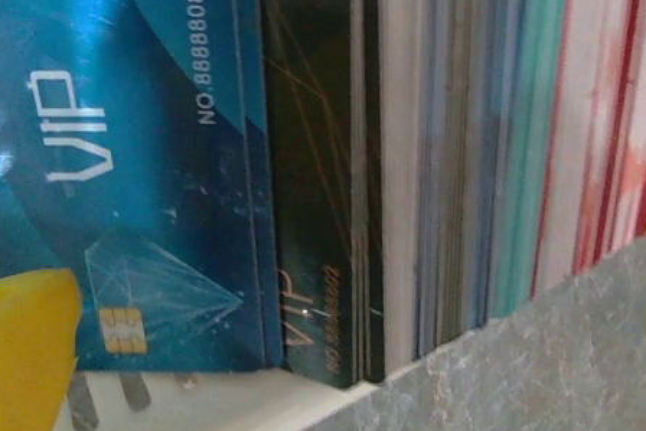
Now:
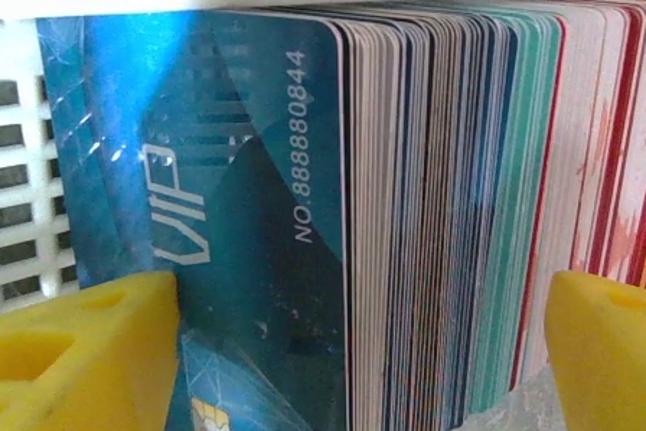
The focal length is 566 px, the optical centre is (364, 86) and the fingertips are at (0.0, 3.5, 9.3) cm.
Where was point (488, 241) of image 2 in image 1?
[507, 152]
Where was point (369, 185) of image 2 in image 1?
[398, 88]
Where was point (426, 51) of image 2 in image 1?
out of view
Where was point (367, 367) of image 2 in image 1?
[401, 260]
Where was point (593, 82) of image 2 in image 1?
[602, 11]
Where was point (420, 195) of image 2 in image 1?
[445, 101]
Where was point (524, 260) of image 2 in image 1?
[540, 174]
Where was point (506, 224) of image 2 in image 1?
[524, 138]
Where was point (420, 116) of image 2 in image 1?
[445, 28]
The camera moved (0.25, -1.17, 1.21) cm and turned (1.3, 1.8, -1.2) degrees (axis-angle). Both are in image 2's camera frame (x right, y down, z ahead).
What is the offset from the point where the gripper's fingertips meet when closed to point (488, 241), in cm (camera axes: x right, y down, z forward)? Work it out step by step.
Match in image 1: (507, 152)
Lens distortion: small
Corrected for the turn = (507, 152) rotated by (-1.3, -1.8, 1.2) degrees = (487, 167)
Shift in y = 167 − 241 = -74 px
Pixels from centre = 167 − 86 = 81 px
Depth = (focal length × move down − pixels from centre × move ahead) / shift = (566 × (-1.17) − 81 × 1.21) / (-74) = (-662.22 − 98.01) / (-74) = -760.23 / (-74) = 10.3 cm
Right of the camera = (x − centre x) × depth / focal length = (488 − 364) × 10.3 / 566 = 2.3 cm
Down from the camera = (y − centre y) × depth / focal length = (241 − 86) × 10.3 / 566 = 2.8 cm
Offset = (right, down, depth) − fingertips = (2.3, 2.8, 10.3) − (0.0, 3.5, 9.3) = (2.3, -0.7, 1.0) cm
Would closing now pinch that exact spot? maybe
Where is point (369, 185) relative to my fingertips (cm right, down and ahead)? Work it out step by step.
Match in image 1: (398, 88)
Lens distortion: small
Corrected for the turn = (398, 88) rotated by (-1.3, -1.8, 1.2) degrees = (380, 101)
Shift in y = 101 − 185 = -84 px
Pixels from centre = 101 − 86 = 15 px
Depth = (focal length × move down − pixels from centre × move ahead) / shift = (566 × (-1.17) − 15 × 1.21) / (-84) = (-662.22 − 18.15) / (-84) = -680.37 / (-84) = 8.1 cm
Right of the camera = (x − centre x) × depth / focal length = (369 − 364) × 8.1 / 566 = 0.1 cm
Down from the camera = (y − centre y) × depth / focal length = (185 − 86) × 8.1 / 566 = 1.4 cm
Offset = (right, down, depth) − fingertips = (0.1, 1.4, 8.1) − (0.0, 3.5, 9.3) = (0.1, -2.1, -1.2) cm
Would closing now pinch that exact spot? no
